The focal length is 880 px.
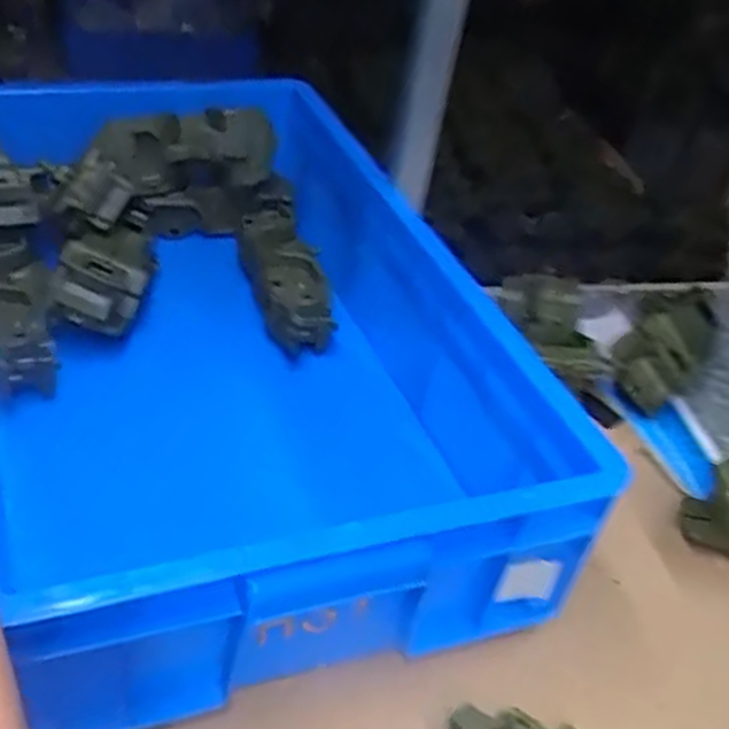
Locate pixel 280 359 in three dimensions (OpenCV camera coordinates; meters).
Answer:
(-0.085, -0.004, 0.883)

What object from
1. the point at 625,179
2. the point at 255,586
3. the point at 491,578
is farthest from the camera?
the point at 625,179

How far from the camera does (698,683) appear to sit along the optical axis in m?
0.630

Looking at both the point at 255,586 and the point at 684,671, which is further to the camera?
the point at 684,671

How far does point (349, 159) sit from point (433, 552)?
49.6 cm

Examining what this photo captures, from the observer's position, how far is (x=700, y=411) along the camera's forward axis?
87.5 centimetres

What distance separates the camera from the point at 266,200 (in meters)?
0.971

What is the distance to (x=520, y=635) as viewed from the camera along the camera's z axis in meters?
0.622

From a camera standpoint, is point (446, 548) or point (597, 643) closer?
point (446, 548)

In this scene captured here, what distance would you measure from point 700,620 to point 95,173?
628 millimetres

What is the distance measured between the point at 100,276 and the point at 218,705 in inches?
15.99

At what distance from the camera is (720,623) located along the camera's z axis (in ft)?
2.208

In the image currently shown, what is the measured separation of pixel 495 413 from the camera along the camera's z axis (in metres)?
0.683

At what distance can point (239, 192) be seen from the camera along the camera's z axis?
0.952 meters

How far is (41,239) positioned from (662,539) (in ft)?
2.026

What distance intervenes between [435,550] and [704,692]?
0.260 m

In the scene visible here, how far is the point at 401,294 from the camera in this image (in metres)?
0.838

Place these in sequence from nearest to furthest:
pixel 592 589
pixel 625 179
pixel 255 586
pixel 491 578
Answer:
pixel 255 586 < pixel 491 578 < pixel 592 589 < pixel 625 179

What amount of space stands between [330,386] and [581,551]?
1.080ft

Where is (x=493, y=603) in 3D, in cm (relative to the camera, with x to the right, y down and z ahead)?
(9.0, 16.8, 61.8)

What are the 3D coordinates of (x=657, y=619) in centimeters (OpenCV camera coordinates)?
(22.2, 19.4, 67.3)

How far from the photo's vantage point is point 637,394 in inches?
33.09

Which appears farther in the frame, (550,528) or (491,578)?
(491,578)
